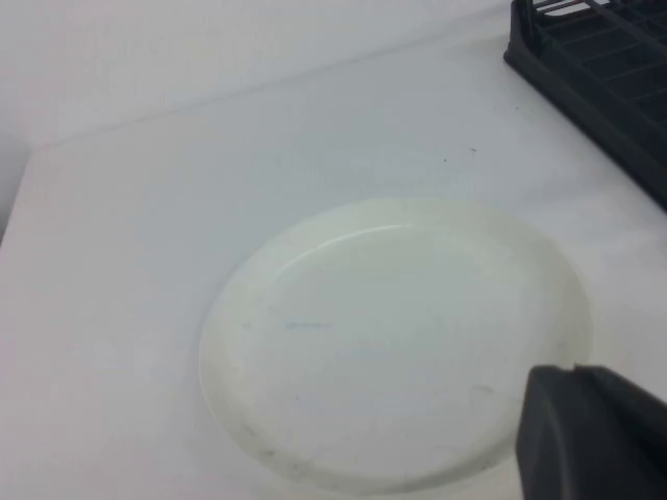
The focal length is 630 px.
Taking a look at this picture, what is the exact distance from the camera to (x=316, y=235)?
15.63 inches

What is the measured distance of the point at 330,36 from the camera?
0.526 meters

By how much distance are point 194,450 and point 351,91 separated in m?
0.336

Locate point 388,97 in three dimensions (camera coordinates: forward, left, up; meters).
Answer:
(0.517, -0.048, 0.132)

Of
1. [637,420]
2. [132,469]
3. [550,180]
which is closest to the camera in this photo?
[637,420]

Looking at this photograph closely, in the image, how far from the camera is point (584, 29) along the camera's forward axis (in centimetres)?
52.3

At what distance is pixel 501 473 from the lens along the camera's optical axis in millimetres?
266

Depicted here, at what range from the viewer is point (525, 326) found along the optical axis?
329 mm

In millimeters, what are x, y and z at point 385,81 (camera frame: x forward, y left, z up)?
(534, -47, 150)

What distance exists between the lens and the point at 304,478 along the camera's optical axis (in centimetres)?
28.7

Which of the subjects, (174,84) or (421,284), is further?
(174,84)

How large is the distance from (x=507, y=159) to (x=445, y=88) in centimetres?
10.4

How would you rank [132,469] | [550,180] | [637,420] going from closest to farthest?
[637,420] → [132,469] → [550,180]

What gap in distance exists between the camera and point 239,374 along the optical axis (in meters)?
0.334

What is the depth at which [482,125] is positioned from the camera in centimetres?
46.2

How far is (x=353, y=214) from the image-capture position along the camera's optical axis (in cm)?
40.1

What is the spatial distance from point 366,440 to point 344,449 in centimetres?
1.1

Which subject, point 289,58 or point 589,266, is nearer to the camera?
point 589,266

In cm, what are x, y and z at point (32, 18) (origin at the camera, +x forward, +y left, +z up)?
(46.3, 21.7, 17.6)

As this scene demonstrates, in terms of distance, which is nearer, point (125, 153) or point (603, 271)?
point (603, 271)

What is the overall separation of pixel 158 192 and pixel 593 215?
301 mm

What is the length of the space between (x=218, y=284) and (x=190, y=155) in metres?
0.158

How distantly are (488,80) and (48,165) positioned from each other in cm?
36.9
